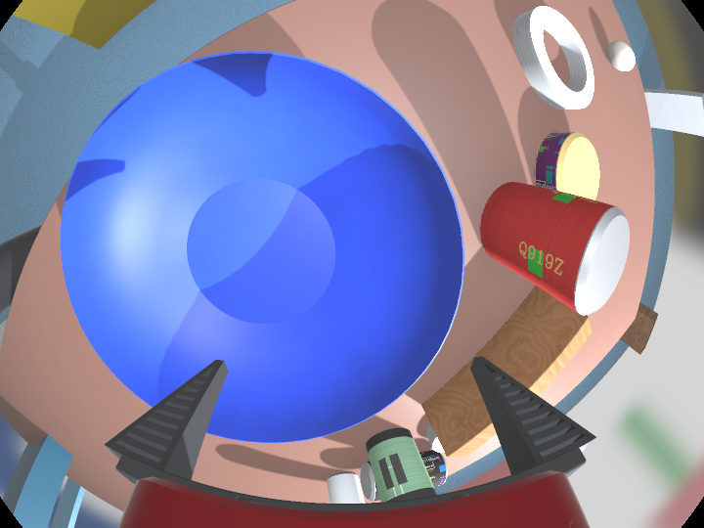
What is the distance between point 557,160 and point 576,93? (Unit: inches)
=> Roughly 3.5 in.
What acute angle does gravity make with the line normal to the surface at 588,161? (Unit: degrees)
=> Roughly 0°.
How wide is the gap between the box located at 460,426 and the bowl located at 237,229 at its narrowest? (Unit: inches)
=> Roughly 5.3 in.
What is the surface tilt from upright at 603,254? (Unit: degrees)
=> Roughly 90°.
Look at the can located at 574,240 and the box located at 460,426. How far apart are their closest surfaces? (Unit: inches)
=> Roughly 2.4 in.
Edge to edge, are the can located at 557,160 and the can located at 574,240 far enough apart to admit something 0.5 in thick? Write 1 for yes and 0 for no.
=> 0
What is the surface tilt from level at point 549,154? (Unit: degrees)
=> Roughly 90°.
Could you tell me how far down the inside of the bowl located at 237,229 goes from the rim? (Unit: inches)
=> Roughly 2.9 in.
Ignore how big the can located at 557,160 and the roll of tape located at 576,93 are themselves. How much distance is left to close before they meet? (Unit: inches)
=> Roughly 1.0 in.
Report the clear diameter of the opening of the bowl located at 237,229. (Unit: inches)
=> Roughly 8.7 in.
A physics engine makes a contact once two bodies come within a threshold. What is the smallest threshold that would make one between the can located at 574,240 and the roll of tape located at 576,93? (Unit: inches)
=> Roughly 3.7 in.
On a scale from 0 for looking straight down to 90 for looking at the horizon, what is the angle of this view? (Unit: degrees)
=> Roughly 24°.
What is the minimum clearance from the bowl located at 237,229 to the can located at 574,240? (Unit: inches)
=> Roughly 2.5 in.
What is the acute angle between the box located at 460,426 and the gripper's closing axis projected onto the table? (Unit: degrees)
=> Roughly 50°.
